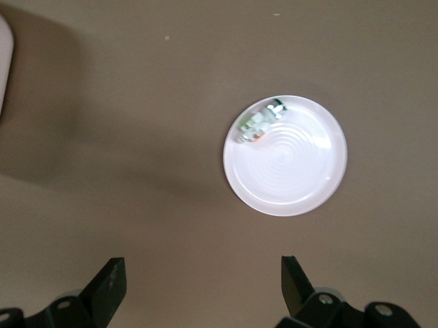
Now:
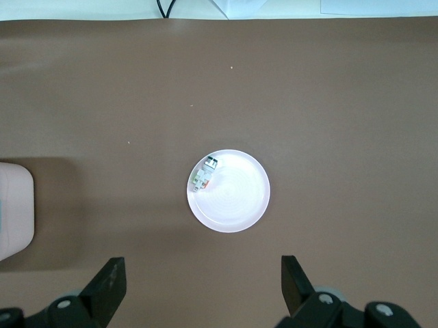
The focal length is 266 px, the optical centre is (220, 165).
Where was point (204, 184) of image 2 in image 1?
[255, 137]
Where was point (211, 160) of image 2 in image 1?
[279, 105]
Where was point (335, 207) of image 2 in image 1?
[413, 228]
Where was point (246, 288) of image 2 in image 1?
[256, 286]
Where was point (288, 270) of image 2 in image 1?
on the gripper
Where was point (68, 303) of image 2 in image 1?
on the gripper
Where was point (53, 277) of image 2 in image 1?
[12, 187]
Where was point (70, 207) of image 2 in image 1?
[58, 102]
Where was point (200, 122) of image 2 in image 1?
[279, 45]
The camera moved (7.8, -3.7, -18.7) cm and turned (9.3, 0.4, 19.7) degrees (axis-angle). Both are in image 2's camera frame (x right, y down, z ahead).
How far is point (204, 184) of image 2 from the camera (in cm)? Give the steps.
Match in image 1: (255, 137)
Lens distortion: small
Corrected for the turn = (255, 137) rotated by (-9.3, -0.4, -19.7) degrees = (249, 170)
Parallax in x = 249 - 204 = 45 px
Pixels from centre = 249 - 220 = 29 px
Depth = (focal length × move right - pixels from centre × move ahead) / parallax = (266 × 7.8 - 29 × (-18.7)) / 45 = (2074.8 - (-542.3)) / 45 = 2617.1 / 45 = 58.2 cm
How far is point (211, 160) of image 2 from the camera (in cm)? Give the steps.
Match in image 1: (279, 105)
Lens distortion: small
Corrected for the turn = (279, 105) rotated by (-9.3, -0.4, -19.7) degrees = (260, 133)
Parallax in x = 260 - 211 = 49 px
Pixels from centre = 260 - 220 = 40 px
Depth = (focal length × move right - pixels from centre × move ahead) / parallax = (266 × 7.8 - 40 × (-18.7)) / 49 = (2074.8 - (-748)) / 49 = 2822.8 / 49 = 57.6 cm
